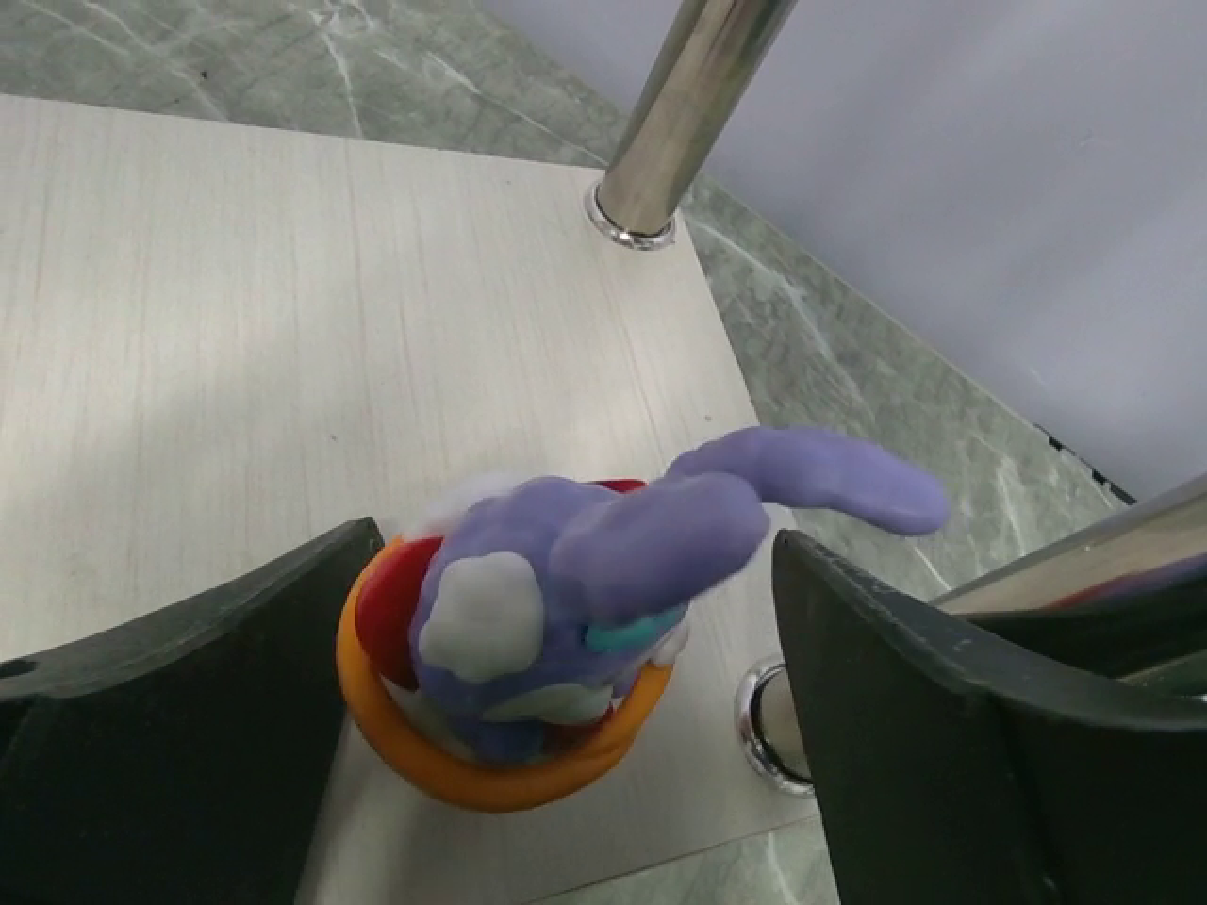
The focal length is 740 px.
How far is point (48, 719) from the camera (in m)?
0.062
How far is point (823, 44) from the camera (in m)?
0.348
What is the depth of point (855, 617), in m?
0.101
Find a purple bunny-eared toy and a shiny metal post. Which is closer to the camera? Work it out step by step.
Purple bunny-eared toy: at (562, 583), depth: about 8.7 cm
Shiny metal post: at (719, 38), depth: about 18.0 cm
Depths: 8.7 < 18.0
Answer: purple bunny-eared toy
